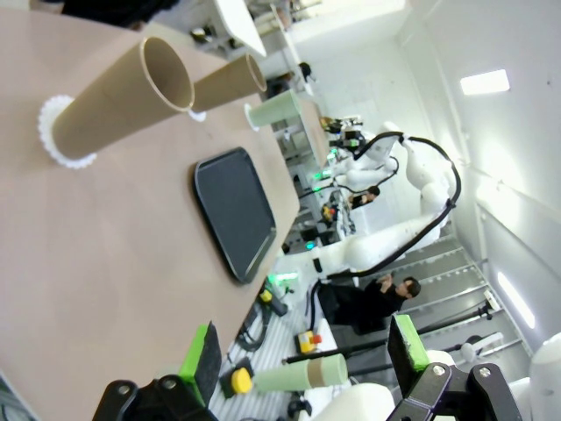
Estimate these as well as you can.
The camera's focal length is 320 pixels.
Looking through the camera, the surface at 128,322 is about thirty-four centimetres away.
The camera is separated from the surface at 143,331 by thirty-six centimetres.
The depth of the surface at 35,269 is twenty-four centimetres.
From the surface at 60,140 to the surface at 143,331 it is twenty-five centimetres.
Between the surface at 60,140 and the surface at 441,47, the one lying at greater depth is the surface at 441,47.
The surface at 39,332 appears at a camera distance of twenty-two centimetres.
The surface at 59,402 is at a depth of twenty-one centimetres.
